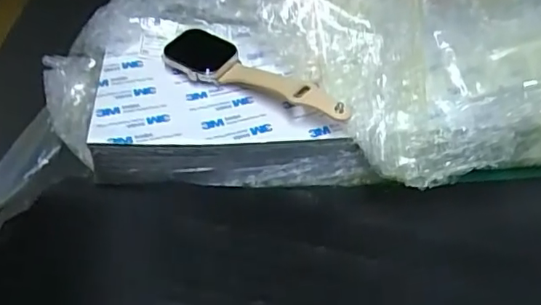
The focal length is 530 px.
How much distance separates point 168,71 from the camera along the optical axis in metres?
0.346

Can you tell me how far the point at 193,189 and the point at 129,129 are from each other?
0.166ft

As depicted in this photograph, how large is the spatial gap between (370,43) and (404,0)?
0.040 meters

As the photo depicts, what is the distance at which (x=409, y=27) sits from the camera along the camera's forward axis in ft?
1.082

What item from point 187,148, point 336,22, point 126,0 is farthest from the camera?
point 126,0

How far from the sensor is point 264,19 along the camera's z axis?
0.343 m

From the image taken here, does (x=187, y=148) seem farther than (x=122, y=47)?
No

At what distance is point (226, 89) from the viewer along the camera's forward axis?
335 millimetres

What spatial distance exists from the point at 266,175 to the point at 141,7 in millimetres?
151

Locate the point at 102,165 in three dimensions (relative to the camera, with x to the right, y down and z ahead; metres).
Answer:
(-0.093, 0.007, 0.310)

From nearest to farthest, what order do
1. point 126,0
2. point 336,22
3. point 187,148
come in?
point 187,148, point 336,22, point 126,0

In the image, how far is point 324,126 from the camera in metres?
0.311

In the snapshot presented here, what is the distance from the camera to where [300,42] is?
0.343 meters

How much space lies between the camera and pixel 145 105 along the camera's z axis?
0.324 meters

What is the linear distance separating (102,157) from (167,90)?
0.059 m

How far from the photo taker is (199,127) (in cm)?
31.3

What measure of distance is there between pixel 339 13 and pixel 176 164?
5.60 inches

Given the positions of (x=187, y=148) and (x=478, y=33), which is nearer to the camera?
(x=187, y=148)

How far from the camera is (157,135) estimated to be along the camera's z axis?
30.6 cm

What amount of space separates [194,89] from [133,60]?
4.7cm

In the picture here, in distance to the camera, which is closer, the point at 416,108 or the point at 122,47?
the point at 416,108

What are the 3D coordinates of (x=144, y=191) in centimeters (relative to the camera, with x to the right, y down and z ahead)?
(-7.3, 2.3, 32.5)

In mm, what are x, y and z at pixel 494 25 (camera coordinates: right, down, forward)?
(162, -92, 362)
